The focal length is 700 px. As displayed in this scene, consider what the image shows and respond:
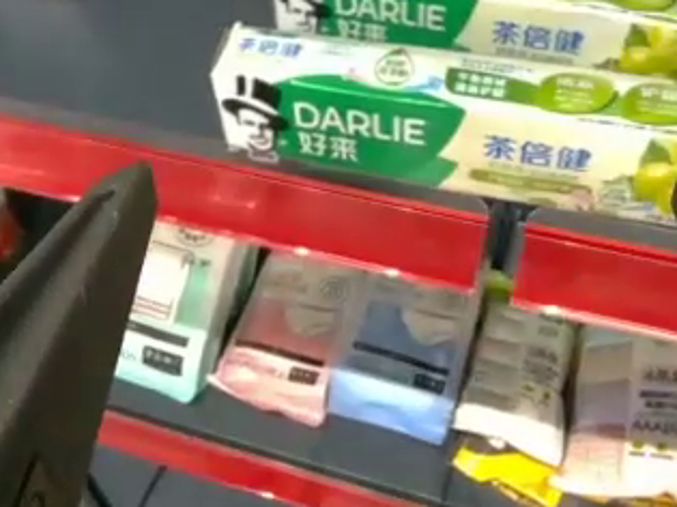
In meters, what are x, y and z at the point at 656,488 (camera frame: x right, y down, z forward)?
(0.251, 0.185, 0.565)

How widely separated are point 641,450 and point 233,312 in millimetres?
392

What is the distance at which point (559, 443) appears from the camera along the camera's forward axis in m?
0.618

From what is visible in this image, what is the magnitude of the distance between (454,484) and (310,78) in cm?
46.2

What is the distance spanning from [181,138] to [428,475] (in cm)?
42.2

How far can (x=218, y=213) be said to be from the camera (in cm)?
35.1

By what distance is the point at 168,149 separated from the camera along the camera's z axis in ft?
1.140

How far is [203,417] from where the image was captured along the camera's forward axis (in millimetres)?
697

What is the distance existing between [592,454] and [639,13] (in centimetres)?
40.9

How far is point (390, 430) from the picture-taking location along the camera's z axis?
0.668m

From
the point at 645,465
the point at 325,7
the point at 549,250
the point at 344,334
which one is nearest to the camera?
the point at 549,250

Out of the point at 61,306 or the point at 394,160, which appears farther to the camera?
the point at 394,160

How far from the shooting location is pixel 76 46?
412 millimetres

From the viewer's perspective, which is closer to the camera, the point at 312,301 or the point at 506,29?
the point at 506,29

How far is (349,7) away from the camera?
353 millimetres

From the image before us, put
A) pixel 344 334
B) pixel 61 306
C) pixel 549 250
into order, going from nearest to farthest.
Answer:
1. pixel 61 306
2. pixel 549 250
3. pixel 344 334

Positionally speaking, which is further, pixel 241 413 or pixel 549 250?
pixel 241 413

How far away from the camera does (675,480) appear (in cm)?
55.8

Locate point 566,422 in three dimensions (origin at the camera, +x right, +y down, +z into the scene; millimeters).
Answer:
(203, 150, 638)

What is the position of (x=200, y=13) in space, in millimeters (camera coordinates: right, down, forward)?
(-84, -146, 425)

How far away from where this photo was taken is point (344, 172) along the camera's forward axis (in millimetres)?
317

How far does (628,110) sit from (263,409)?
0.508 m

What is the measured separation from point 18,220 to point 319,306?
37.8cm
